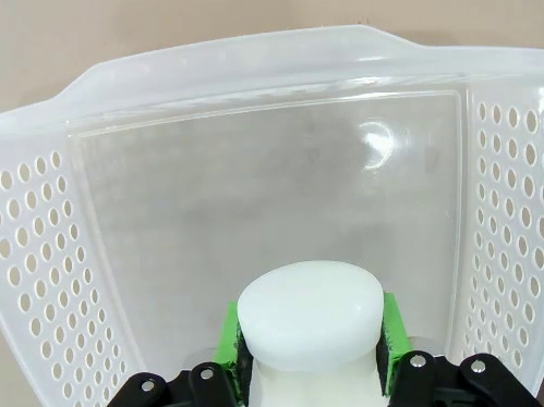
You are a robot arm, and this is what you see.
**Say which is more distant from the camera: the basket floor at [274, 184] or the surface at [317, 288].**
the basket floor at [274, 184]

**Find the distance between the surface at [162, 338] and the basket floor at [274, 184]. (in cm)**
10.9 cm

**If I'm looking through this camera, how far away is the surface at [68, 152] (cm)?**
17.2 cm

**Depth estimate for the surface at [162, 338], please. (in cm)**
20.8 cm

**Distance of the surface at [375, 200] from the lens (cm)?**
17.7 cm

